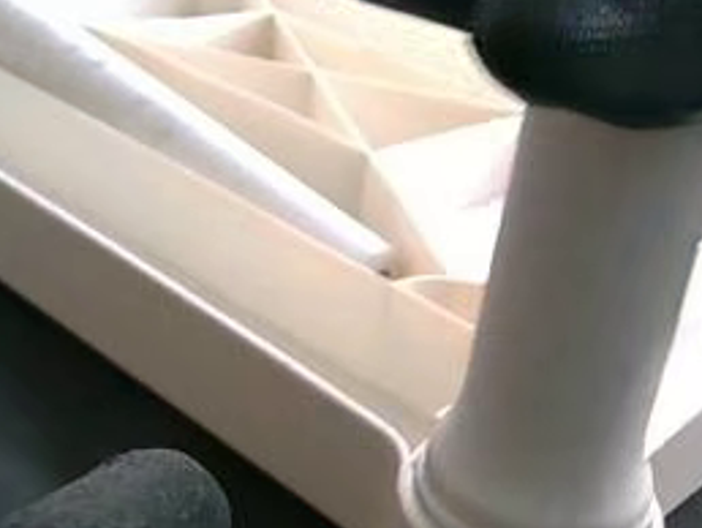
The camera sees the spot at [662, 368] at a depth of 21.8 centimetres.
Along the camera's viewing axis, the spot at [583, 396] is 21.1 centimetres out.
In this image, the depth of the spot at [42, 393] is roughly 31.6 centimetres.
